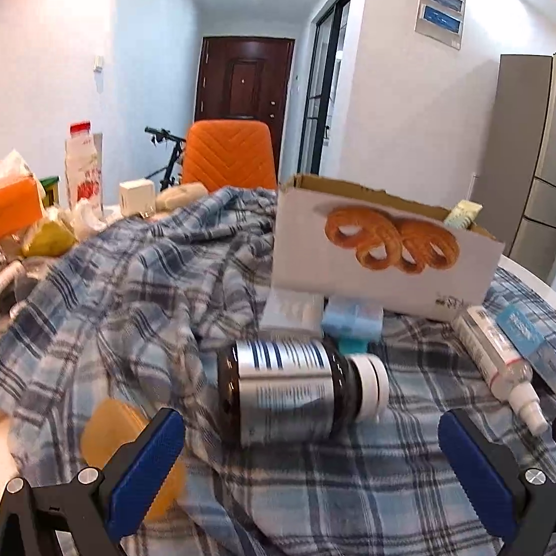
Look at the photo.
**Question:** To put the blue-and-white plaid cloth seen at column 122, row 304 dead centre, is aiming the camera a bit more to the left the correct fix?
[1] yes
[2] no
**Answer:** 1

**Question:** Suppose the image were accidentally flipped left-to-right. On which side of centre would the white cardboard box seen at column 382, row 254 then be, right or left?
[1] right
[2] left
**Answer:** 2

